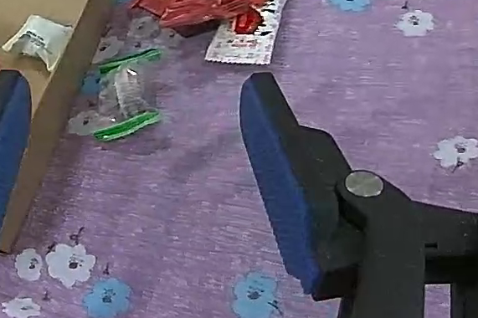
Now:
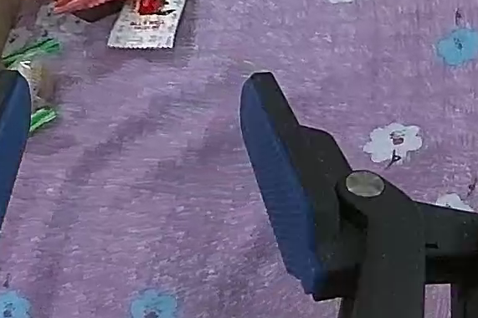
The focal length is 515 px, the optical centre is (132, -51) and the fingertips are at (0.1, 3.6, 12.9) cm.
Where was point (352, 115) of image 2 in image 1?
[423, 129]
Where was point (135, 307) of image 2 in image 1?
[238, 288]
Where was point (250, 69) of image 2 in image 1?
[335, 87]
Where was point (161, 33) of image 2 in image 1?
[259, 52]
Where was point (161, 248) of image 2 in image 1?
[263, 236]
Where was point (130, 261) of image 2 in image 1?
[233, 248]
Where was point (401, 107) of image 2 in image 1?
[463, 123]
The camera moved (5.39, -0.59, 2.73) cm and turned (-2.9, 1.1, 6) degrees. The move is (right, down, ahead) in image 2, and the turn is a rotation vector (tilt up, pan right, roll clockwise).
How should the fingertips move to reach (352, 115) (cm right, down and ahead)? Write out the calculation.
Match in image 1: (423, 129)
Lens distortion: too large to triangulate
Estimated depth: about 18.0 cm
Right of the camera: about 8.6 cm
Down from the camera: about 6.5 cm
Offset = (right, down, depth) - fingertips = (8.6, 6.5, 18.0) - (0.1, 3.6, 12.9) = (8.5, 2.9, 5.1) cm
Between the fingers? no
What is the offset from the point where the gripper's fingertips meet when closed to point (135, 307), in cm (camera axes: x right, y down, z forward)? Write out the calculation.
Match in image 1: (238, 288)
Lens distortion: too large to triangulate
Estimated depth: about 16.1 cm
Right of the camera: about 0.1 cm
Down from the camera: about 13.6 cm
Offset = (right, down, depth) - fingertips = (0.1, 13.6, 16.1) - (0.1, 3.6, 12.9) = (0.0, 10.0, 3.2) cm
Between the fingers? no
